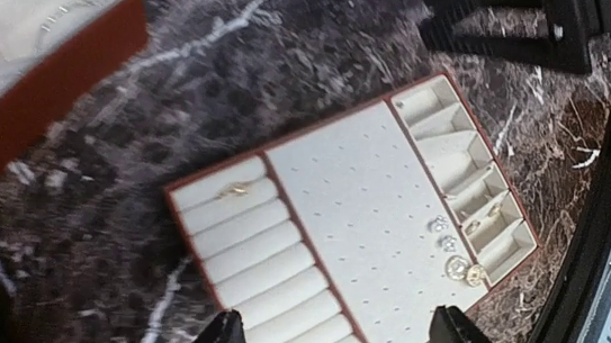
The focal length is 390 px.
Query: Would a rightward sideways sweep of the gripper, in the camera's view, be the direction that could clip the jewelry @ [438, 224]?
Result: yes
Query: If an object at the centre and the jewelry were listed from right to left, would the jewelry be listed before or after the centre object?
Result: before
